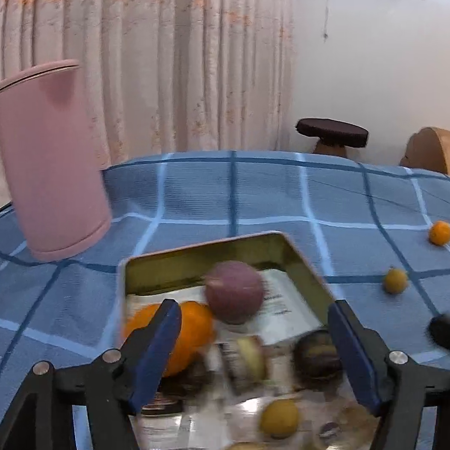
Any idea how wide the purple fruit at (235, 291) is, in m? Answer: I'd put it at 0.046 m.
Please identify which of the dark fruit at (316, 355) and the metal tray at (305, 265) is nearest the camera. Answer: The closer one is the dark fruit.
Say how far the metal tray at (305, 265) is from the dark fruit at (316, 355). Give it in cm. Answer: Close to 7.6 cm.
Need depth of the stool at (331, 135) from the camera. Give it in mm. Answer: It's 1892 mm away.
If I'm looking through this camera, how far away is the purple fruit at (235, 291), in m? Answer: 0.188 m, roughly.
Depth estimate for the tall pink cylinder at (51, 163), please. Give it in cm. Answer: Maybe 21.4 cm.
